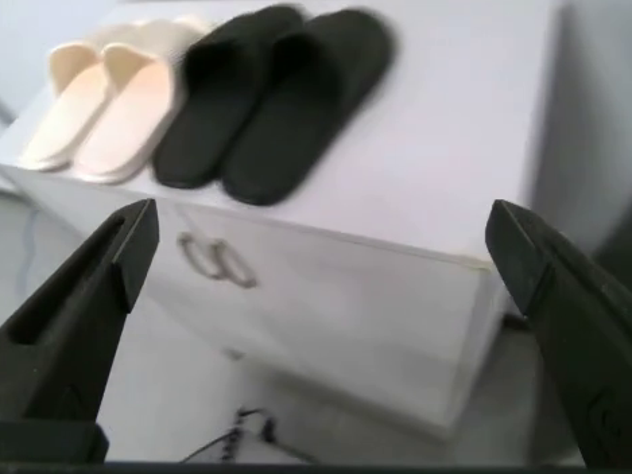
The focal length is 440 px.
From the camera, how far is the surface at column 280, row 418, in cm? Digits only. 106.8
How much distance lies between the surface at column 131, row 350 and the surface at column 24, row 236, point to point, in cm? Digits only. 58.4
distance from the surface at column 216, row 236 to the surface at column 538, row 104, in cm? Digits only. 33.7
